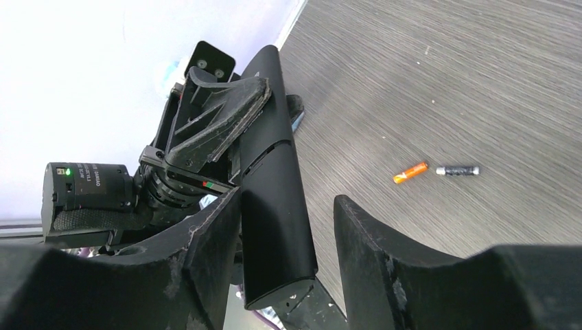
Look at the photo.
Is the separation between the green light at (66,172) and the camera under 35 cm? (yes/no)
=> Yes
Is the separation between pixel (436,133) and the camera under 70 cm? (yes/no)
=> Yes
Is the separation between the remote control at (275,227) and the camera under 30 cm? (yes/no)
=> Yes
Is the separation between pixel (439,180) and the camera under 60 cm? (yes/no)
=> Yes
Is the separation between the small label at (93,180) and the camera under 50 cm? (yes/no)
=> Yes
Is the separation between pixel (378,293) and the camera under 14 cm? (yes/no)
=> Yes
